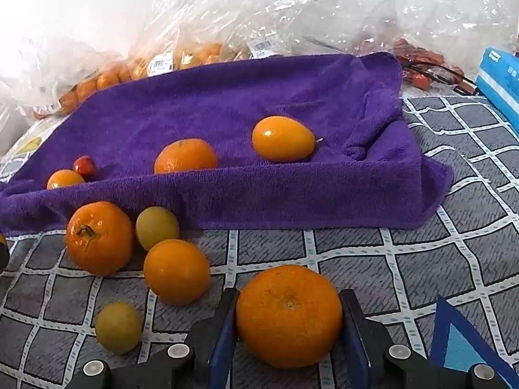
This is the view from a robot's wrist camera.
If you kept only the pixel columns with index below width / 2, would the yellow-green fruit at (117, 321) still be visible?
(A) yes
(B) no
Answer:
A
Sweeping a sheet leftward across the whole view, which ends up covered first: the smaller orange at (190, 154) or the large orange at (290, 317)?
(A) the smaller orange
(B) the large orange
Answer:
B
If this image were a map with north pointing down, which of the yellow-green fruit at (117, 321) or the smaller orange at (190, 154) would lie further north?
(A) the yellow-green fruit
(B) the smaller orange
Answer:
A
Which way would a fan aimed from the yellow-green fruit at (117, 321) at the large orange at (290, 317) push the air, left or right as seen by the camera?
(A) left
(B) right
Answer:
B
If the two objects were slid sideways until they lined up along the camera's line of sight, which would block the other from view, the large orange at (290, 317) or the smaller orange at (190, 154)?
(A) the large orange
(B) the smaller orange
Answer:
A
